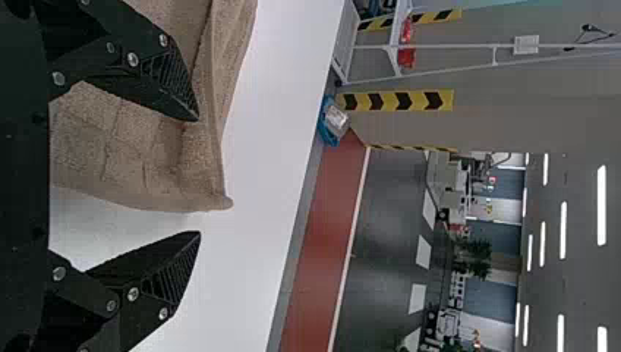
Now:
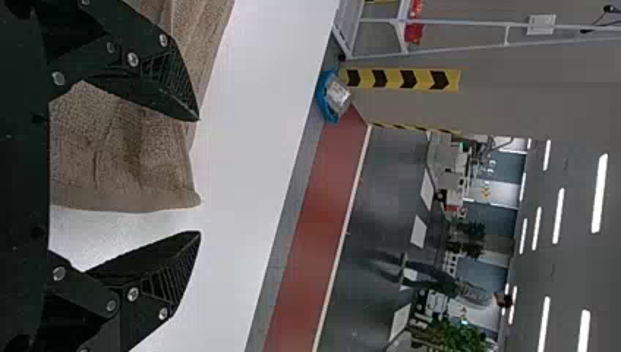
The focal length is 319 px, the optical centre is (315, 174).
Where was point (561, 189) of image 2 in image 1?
[563, 203]
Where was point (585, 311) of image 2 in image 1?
[601, 328]
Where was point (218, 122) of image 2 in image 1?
[239, 139]
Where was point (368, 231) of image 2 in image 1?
[372, 253]
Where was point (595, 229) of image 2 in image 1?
[601, 242]
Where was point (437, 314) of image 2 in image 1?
[448, 338]
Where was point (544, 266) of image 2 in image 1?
[554, 282]
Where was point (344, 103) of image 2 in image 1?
[343, 126]
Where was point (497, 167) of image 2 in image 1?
[497, 184]
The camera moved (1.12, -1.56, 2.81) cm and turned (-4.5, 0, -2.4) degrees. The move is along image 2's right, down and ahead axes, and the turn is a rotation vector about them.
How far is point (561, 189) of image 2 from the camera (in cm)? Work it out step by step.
In image 1: (563, 203)
Lens distortion: small
Corrected for the turn = (563, 203) rotated by (4.5, 0, 2.4) degrees = (561, 188)
Shift in y = 188 - 189 = -1 px, too small to triangulate
Estimated depth: about 701.9 cm
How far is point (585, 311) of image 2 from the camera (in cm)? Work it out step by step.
In image 1: (601, 328)
Lens distortion: small
Corrected for the turn = (601, 328) rotated by (4.5, 0, 2.4) degrees = (585, 309)
Shift in y = 309 - 311 = -2 px, too small to triangulate
Estimated depth: about 458.3 cm
